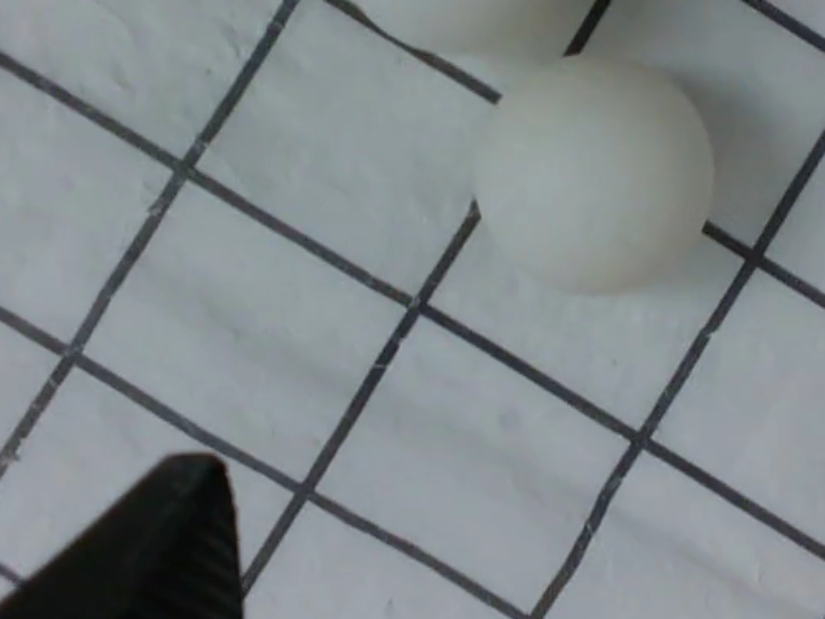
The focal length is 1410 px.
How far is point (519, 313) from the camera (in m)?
0.26
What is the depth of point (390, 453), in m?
0.26
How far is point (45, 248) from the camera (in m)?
0.25
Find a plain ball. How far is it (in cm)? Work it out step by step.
Position in the image: (597, 171)
Edge pixels: (476, 174), (713, 174)
Apparent size = 713 - 476 = 237 px
True size ≈ 4.0 cm
Depth = focal length · true size / apparent size = 1410 · 4.0 / 237 = 23.8 cm
